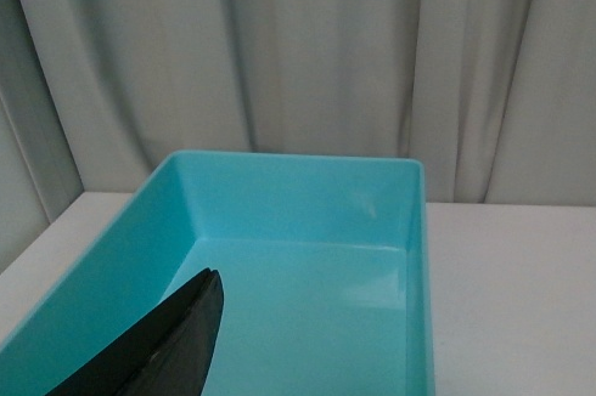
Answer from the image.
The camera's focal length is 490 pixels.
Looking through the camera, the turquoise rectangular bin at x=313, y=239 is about 50 cm away.
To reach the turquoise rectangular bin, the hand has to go left.
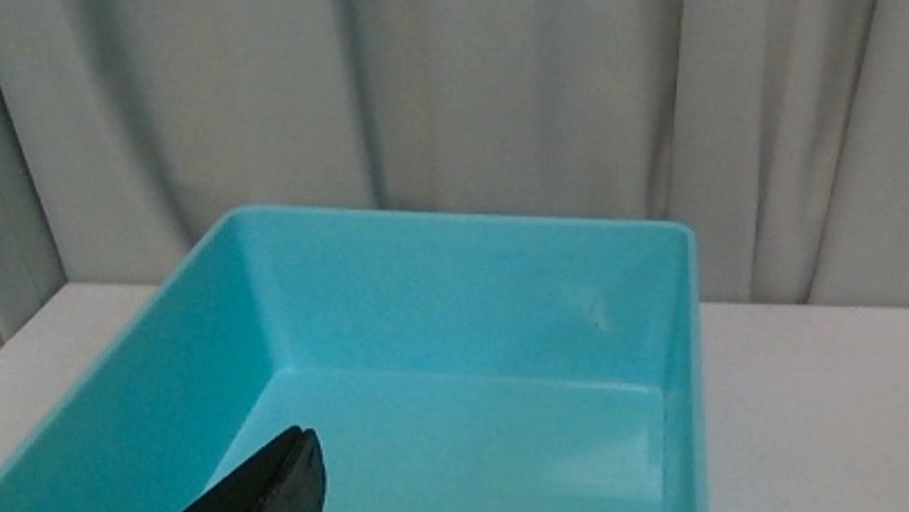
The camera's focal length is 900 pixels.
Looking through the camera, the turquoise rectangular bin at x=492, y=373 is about 50 cm away.
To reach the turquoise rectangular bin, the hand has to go left.
